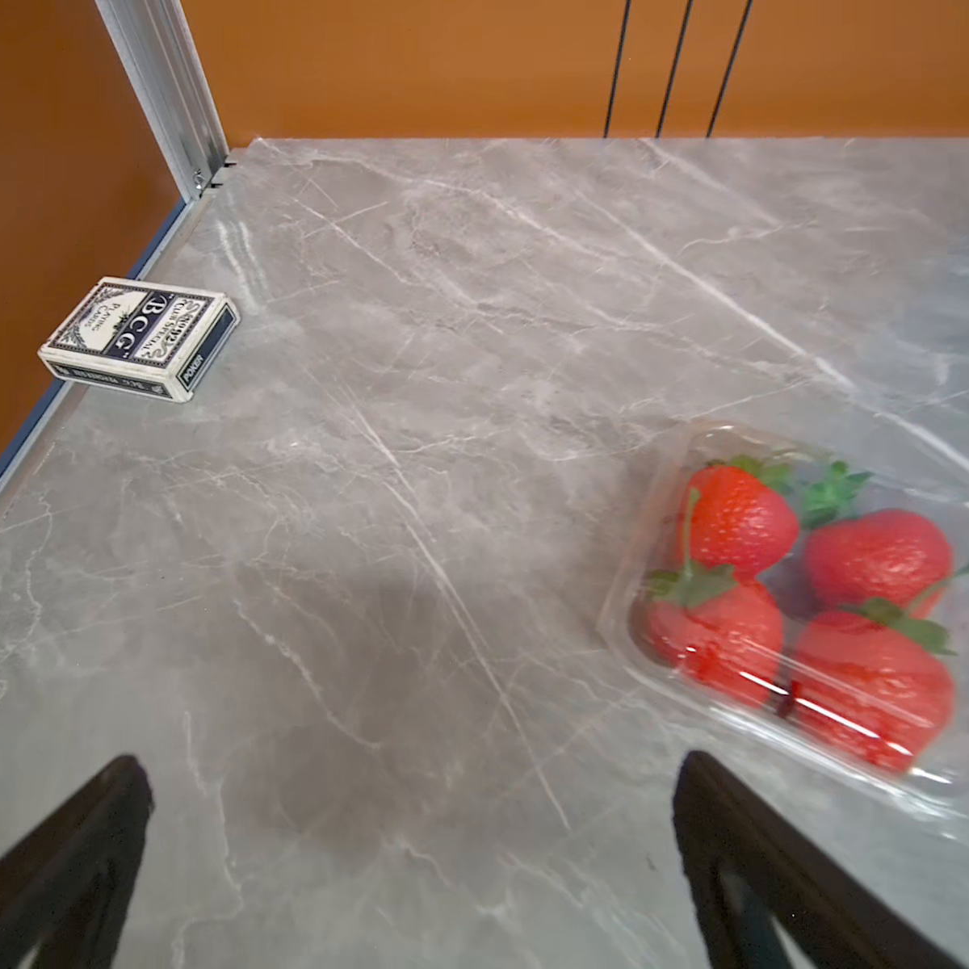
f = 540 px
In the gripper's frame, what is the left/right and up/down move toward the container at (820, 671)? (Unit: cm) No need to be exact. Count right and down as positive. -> [12, 3]
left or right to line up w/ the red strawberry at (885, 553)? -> right
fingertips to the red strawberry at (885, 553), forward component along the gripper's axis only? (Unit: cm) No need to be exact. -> 8
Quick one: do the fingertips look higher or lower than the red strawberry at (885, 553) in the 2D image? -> lower
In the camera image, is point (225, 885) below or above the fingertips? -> below
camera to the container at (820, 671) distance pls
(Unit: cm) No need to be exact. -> 16
